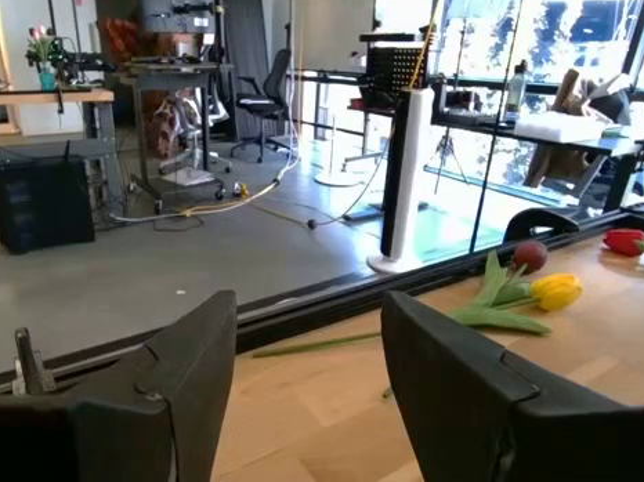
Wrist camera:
Prompt: The yellow tulip at 557,289, left or right of the fingertips, and how much?
1) 269 millimetres right 2) 269 millimetres left
Response: 1

Prompt: So how far away from us is the yellow tulip at 557,289 in this picture?
1) 286 millimetres 2) 191 millimetres 3) 646 millimetres 4) 430 millimetres
Response: 4

